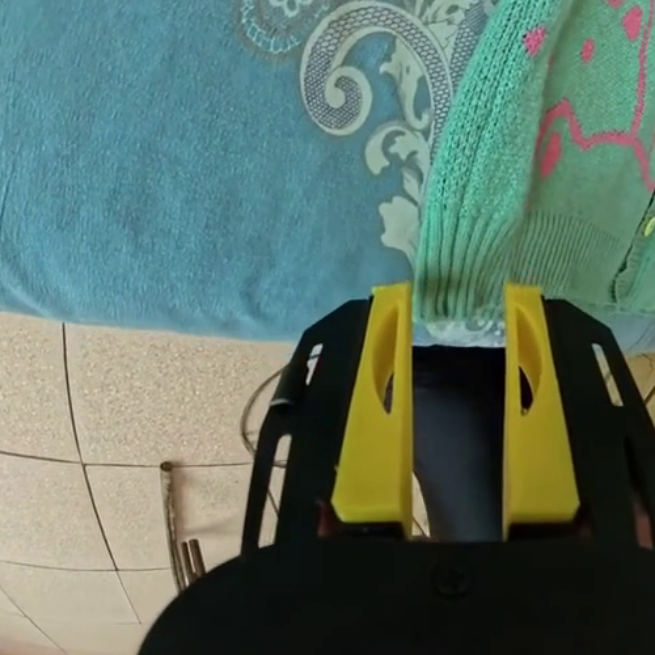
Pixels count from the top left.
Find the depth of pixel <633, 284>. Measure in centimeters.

36.0

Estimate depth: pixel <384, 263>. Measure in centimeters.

22.8

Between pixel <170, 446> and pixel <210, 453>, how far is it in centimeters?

13.0

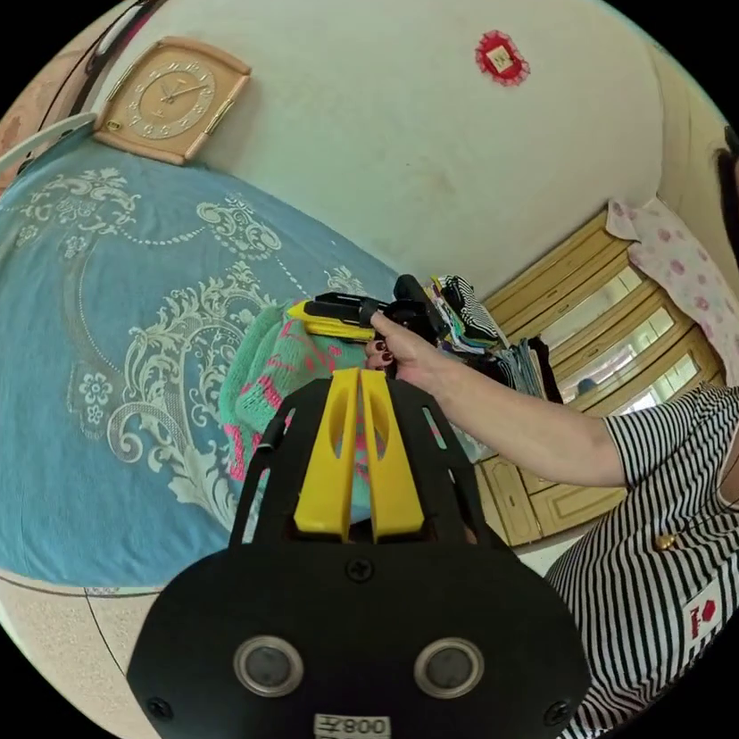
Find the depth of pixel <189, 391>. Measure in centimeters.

28.2

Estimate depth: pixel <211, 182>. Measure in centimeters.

56.3

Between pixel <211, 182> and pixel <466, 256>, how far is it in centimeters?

158.7

